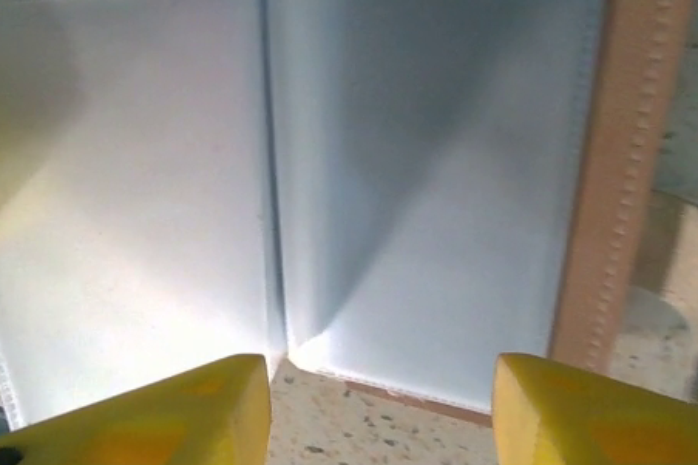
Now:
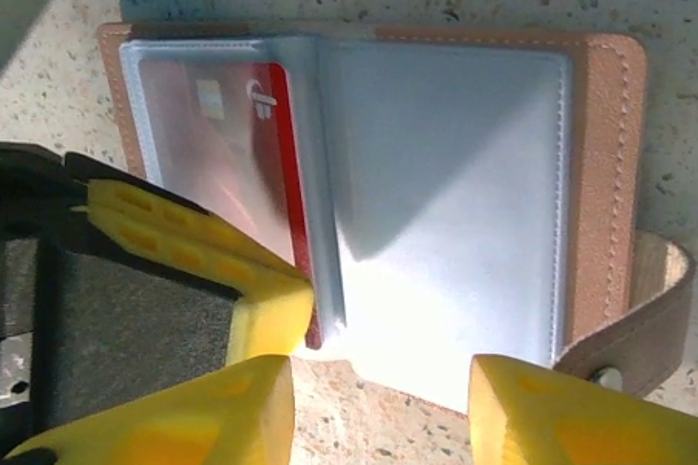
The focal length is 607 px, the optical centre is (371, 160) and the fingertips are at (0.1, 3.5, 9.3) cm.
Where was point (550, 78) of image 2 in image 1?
[578, 16]
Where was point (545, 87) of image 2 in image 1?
[571, 27]
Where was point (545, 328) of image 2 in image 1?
[543, 304]
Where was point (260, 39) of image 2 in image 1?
out of view
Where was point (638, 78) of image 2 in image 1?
[677, 18]
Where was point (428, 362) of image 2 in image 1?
[406, 348]
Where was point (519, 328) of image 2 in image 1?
[513, 305]
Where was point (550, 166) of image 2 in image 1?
[567, 120]
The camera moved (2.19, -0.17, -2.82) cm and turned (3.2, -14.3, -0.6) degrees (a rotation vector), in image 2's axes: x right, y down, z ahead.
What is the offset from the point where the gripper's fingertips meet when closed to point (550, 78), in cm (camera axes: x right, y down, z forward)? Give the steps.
Match in image 1: (578, 16)
Lens distortion: small
Corrected for the turn = (578, 16) rotated by (-3.2, 14.3, 0.6) degrees = (765, 39)
Disparity in x = 765 − 550 = 215 px
Pixels from centre = 765 − 371 = 394 px
Depth = (focal length × move right − pixels from centre × move ahead) / disparity = (607 × 2.19 − 394 × (-2.82)) / 215 = (1329.33 − (-1111.08)) / 215 = 2440.41 / 215 = 11.4 cm
Right of the camera = (x − centre x) × depth / focal length = (550 − 371) × 11.4 / 607 = 3.4 cm
Down from the camera = (y − centre y) × depth / focal length = (78 − 160) × 11.4 / 607 = -1.5 cm
Offset = (right, down, depth) − fingertips = (3.4, -1.5, 11.4) − (0.1, 3.5, 9.3) = (3.3, -5.0, 2.1) cm
Between the fingers? no
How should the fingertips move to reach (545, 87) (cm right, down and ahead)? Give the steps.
Match in image 1: (571, 27)
Lens distortion: small
Corrected for the turn = (571, 27) rotated by (-3.2, 14.3, 0.6) degrees = (756, 51)
Disparity in x = 756 − 545 = 211 px
Pixels from centre = 756 − 371 = 385 px
Depth = (focal length × move right − pixels from centre × move ahead) / disparity = (607 × 2.19 − 385 × (-2.82)) / 211 = (1329.33 − (-1085.7)) / 211 = 2415.03 / 211 = 11.4 cm
Right of the camera = (x − centre x) × depth / focal length = (545 − 371) × 11.4 / 607 = 3.3 cm
Down from the camera = (y − centre y) × depth / focal length = (87 − 160) × 11.4 / 607 = -1.4 cm
Offset = (right, down, depth) − fingertips = (3.3, -1.4, 11.4) − (0.1, 3.5, 9.3) = (3.2, -4.9, 2.1) cm
Between the fingers? no
